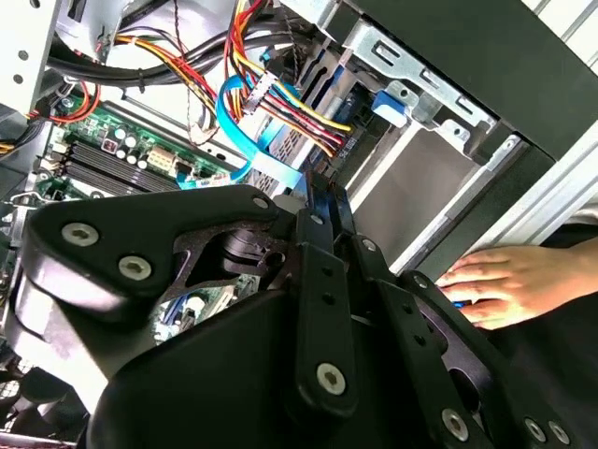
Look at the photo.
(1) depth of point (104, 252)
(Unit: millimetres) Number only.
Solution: 68
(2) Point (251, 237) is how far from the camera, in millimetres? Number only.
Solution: 108
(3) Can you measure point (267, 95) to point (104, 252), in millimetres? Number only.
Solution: 110
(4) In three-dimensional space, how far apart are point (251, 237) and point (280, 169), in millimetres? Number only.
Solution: 57
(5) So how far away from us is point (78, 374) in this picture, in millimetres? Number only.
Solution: 67
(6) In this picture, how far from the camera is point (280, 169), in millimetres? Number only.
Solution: 159
